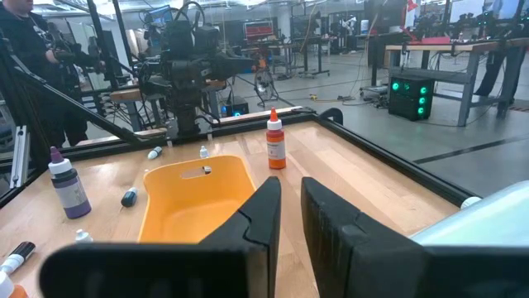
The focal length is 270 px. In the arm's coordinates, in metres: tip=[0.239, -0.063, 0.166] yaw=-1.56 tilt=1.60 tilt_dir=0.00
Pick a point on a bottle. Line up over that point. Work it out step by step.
Bottle: at (69, 189)
Going straight down, the gripper lands: below the picture
Gap right in the picture ≈ -0.329 m
Gap up in the picture ≈ 0.280 m
Picture right, in the arm's axes = (cos(yaw), sin(yaw)) = (cos(-1.56), sin(-1.56)) = (0.011, -1.000)
Picture up, in the arm's axes = (-sin(yaw), cos(yaw)) = (1.000, 0.011)
Move = gap right × picture right + gap up × picture up = -0.329 × (0.011, -1.000) + 0.280 × (1.000, 0.011) = (0.276, 0.332) m
Target = tip + move = (0.239, -0.063) + (0.276, 0.332) = (0.515, 0.269) m
Length of the move = √(0.276² + 0.332²) = 0.432 m
Lined up already (within 0.02 m)? 0.432 ≥ 0.02, so no
